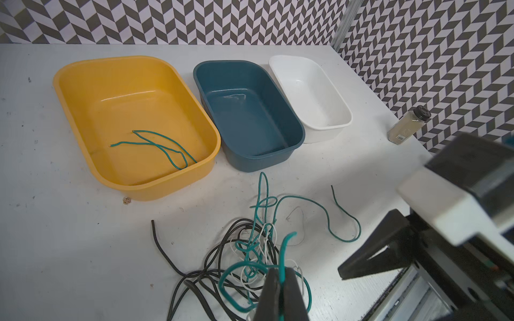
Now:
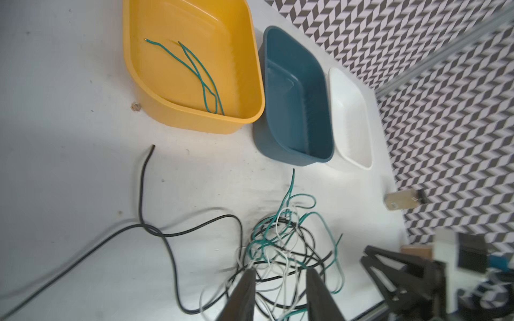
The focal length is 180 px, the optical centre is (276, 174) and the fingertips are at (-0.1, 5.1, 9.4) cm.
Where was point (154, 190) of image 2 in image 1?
[172, 252]
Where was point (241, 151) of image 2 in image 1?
[225, 180]
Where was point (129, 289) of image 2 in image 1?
out of view
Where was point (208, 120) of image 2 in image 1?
[180, 177]
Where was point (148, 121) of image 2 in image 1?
[141, 204]
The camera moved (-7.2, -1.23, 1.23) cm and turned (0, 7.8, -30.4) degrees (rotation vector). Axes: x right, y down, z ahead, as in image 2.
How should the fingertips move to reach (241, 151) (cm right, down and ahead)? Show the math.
Match in image 1: (225, 180)
Lens distortion: small
Corrected for the turn = (225, 180) rotated by (0, -7.8, 30.4) degrees = (203, 146)
Disparity in x = 203 - 241 = -38 px
Pixels from centre = 203 - 276 = -73 px
Depth = (focal length × move right - pixels from centre × move ahead) / disparity = (180 × (-7.2) - (-73) × 1.23) / (-38) = (-1296 - (-89.79)) / (-38) = -1206.21 / (-38) = 31.7 cm
Right of the camera ≈ -6.1 cm
Down from the camera ≈ -3.9 cm
Offset = (right, down, depth) - fingertips = (-6.1, -3.9, 31.7) - (-0.1, 5.1, 9.4) = (-6.0, -9.0, 22.3) cm
Between the fingers? no
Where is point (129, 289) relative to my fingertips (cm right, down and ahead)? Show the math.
Match in image 1: out of view, so can't triangulate
Depth by eye ≈ 18.1 cm
Right of the camera ≈ -15.0 cm
Down from the camera ≈ 10.8 cm
Offset = (right, down, depth) - fingertips = (-15.0, 10.8, 18.1) - (-0.1, 5.1, 9.4) = (-14.9, 5.7, 8.7) cm
Between the fingers? no
